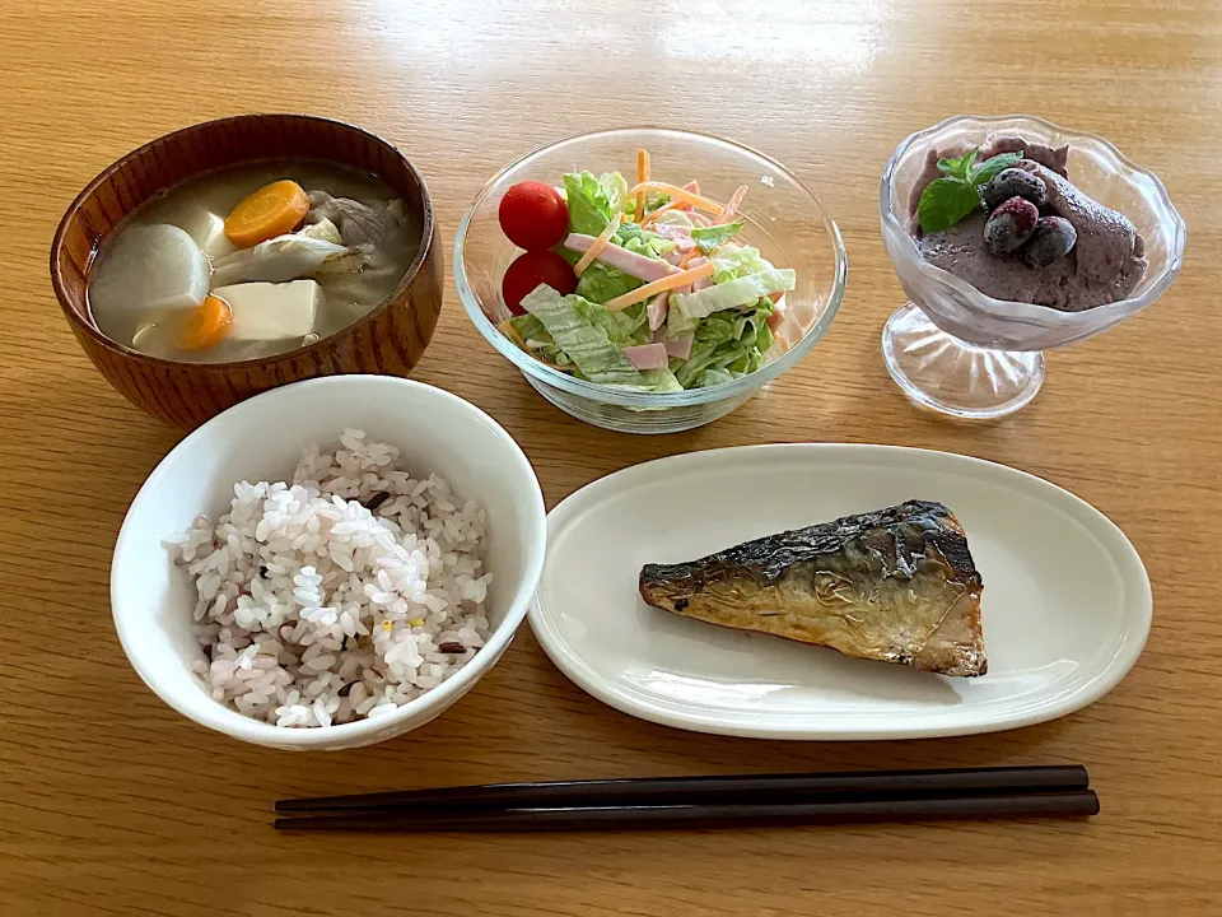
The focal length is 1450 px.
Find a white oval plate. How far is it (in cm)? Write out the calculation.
Location: (820, 689)
Edge pixels: (540, 587), (1151, 603)
Apparent size = sqrt((1151 - 540)^2 + (603 - 587)^2) = 611 px
Real size ≈ 18.3 cm
Distance = focal length * real size / apparent size = 1450 * 18.3 / 611 = 43.4 cm
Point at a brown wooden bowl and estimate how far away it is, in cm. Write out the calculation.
Location: (246, 378)
Edge pixels: (51, 275), (441, 256)
Apparent size = sqrt((441 - 51)^2 + (275 - 256)^2) = 390 px
Real size ≈ 11.7 cm
Distance = focal length * real size / apparent size = 1450 * 11.7 / 390 = 43.5 cm
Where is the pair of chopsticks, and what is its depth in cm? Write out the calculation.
Location: (708, 803)
Edge pixels: (275, 822), (1096, 796)
Apparent size = sqrt((1096 - 275)^2 + (822 - 796)^2) = 821 px
Real size ≈ 22.5 cm
Distance = focal length * real size / apparent size = 1450 * 22.5 / 821 = 39.7 cm
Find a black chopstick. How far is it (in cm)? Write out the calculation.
Location: (708, 815)
Edge pixels: (275, 822), (1096, 803)
Apparent size = sqrt((1096 - 275)^2 + (822 - 803)^2) = 821 px
Real size ≈ 22.4 cm
Distance = focal length * real size / apparent size = 1450 * 22.4 / 821 = 39.6 cm
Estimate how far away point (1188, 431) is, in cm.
48.0
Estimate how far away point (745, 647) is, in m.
0.43
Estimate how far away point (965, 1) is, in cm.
63.6
